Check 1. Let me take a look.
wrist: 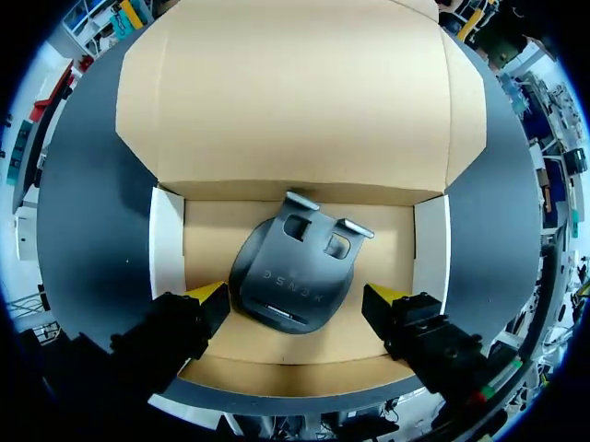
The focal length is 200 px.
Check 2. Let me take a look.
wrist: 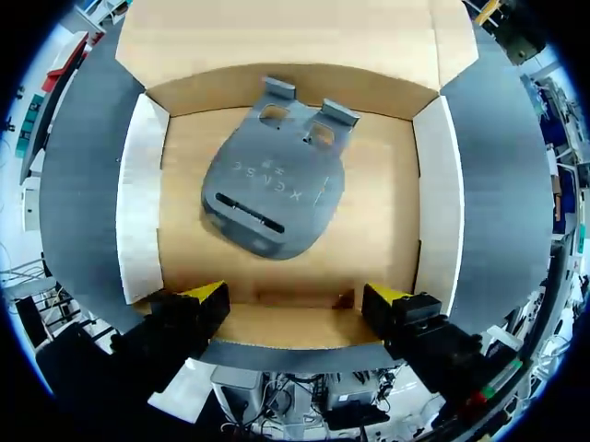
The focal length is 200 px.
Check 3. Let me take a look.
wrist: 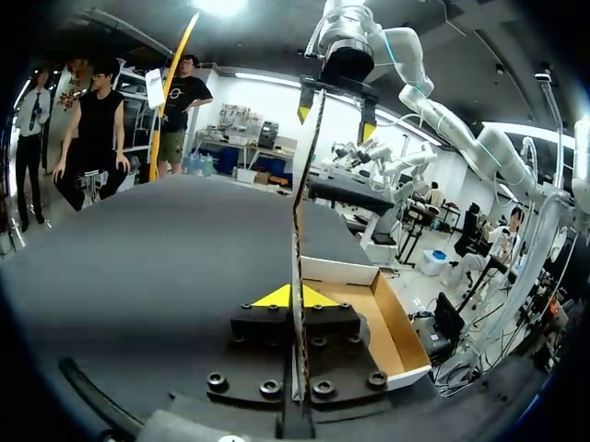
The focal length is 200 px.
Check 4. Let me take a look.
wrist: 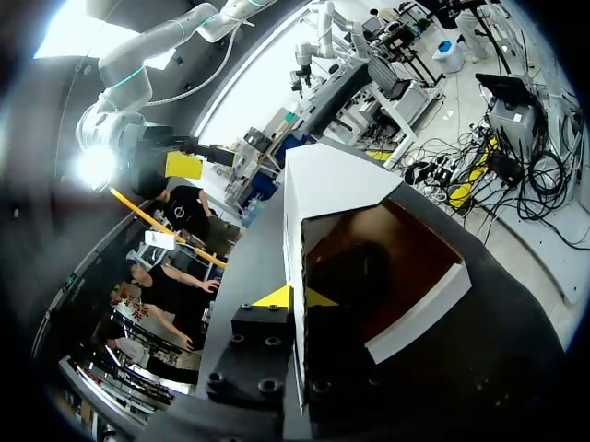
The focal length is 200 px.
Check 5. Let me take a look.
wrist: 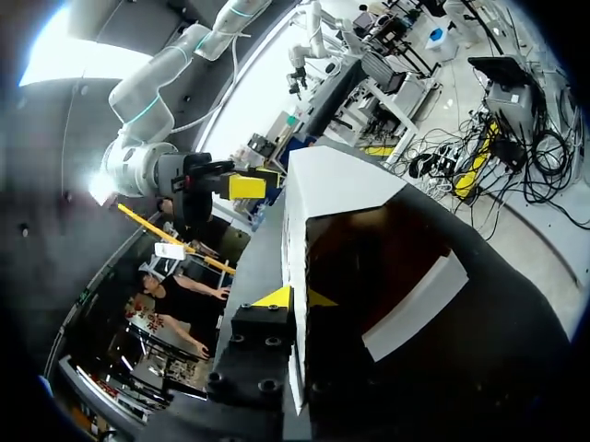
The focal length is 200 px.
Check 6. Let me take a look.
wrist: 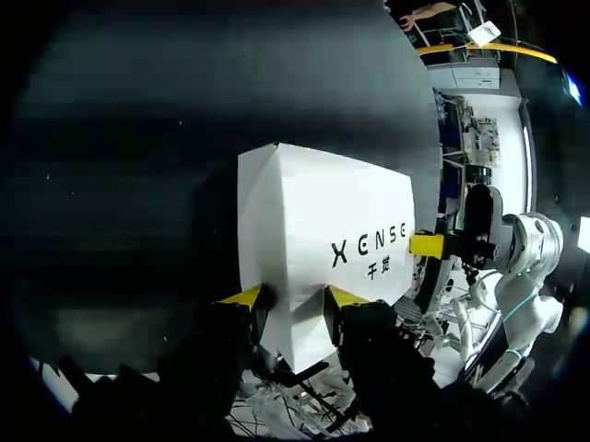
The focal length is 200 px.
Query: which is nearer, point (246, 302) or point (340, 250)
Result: point (246, 302)
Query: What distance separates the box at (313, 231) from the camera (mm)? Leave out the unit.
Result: 101
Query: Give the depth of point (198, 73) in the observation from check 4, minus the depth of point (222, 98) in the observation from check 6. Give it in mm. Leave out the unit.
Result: 2999
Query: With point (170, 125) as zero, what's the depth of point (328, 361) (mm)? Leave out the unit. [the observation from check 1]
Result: 43
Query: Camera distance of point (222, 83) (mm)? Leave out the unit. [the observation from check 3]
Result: 4023
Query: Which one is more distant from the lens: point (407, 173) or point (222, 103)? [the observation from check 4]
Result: point (222, 103)
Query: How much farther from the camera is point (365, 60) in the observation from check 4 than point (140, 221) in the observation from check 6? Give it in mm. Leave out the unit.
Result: 1179
